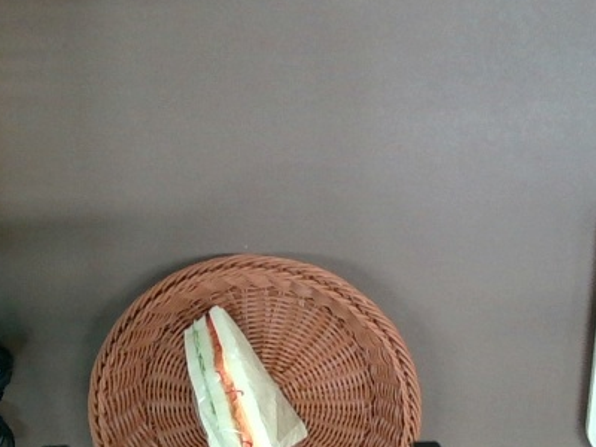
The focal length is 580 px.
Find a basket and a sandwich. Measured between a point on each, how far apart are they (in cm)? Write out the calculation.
Basket: at (134, 403), depth: about 53.9 cm
Sandwich: at (237, 403), depth: about 46.0 cm
Offset across the image: about 10.9 cm
Depth offset = 53.9 - 46.0 = 7.9 cm
Total distance = sqrt(offset across the image^2 + depth offset^2) = sqrt(10.9^2 + 7.9^2) = 13.5 cm
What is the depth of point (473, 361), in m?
0.561
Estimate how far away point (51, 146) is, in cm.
51.2
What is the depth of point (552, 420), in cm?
57.4
